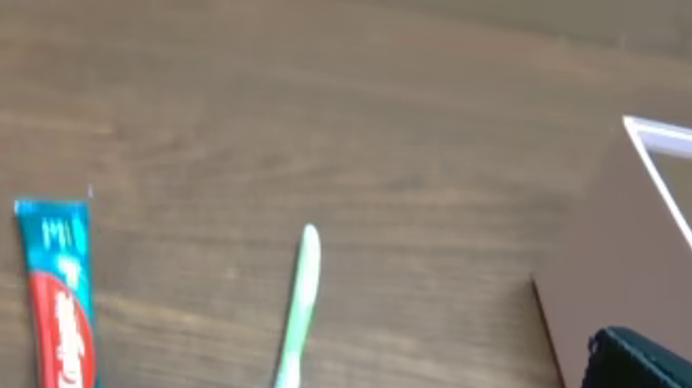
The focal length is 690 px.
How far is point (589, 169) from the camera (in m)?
0.450
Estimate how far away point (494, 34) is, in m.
0.598
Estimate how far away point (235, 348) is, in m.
0.290
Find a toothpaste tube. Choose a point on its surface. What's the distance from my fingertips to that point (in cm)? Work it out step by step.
Where the fingertips would meet: pixel (248, 351), depth ≈ 9.5 cm
Toothpaste tube: pixel (53, 222), depth ≈ 31.8 cm
Forward = object depth - fingertip depth = 31.8 - 9.5 = 22.3 cm
Right of the fingertips ≈ -9.3 cm
Down from the fingertips ≈ 1.9 cm
Straight-line distance = √(forward² + right² + down²) = √(22.3² + (-9.3)² + 1.9²) = 24.2 cm
